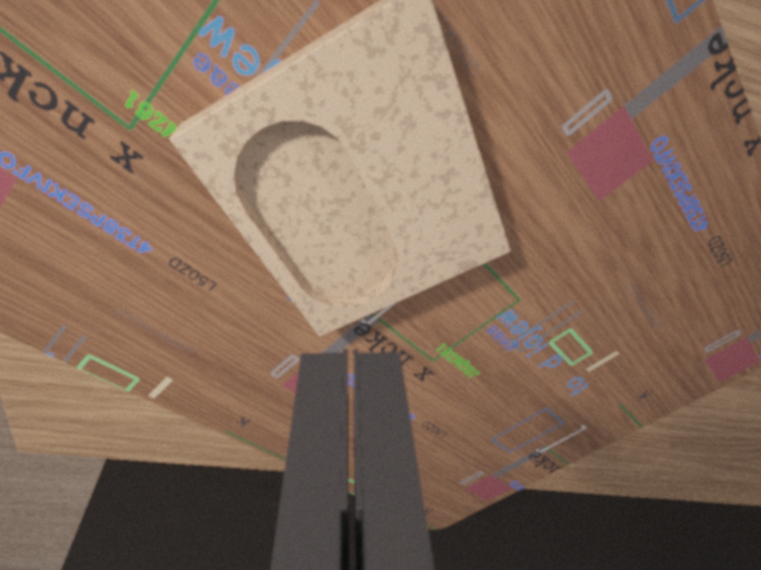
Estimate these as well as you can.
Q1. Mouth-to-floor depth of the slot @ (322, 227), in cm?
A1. 1.0

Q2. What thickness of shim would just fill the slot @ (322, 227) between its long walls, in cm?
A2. 5.2

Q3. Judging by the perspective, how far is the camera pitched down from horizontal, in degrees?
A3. 54

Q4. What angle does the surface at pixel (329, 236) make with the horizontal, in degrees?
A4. 0

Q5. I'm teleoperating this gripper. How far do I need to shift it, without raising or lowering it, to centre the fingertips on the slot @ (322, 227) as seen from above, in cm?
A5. 2.4

